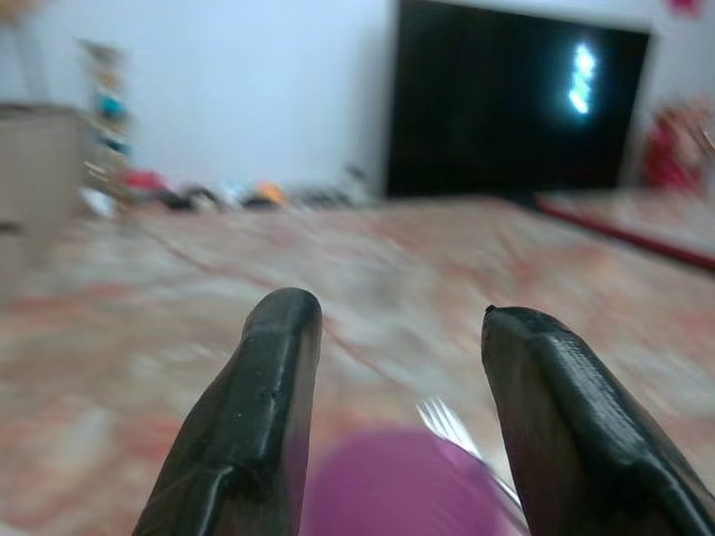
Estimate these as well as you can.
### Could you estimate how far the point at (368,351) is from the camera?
41.0 cm

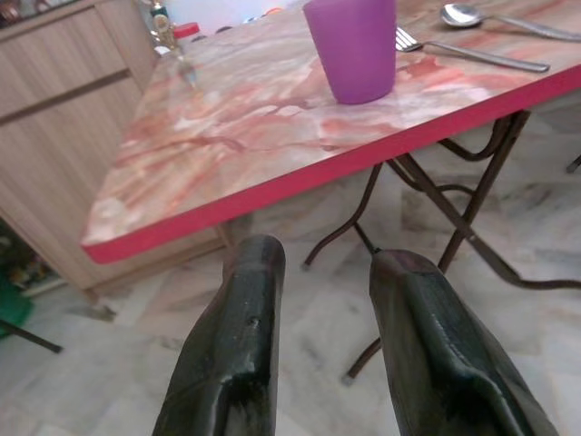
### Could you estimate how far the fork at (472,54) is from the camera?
32.3 cm

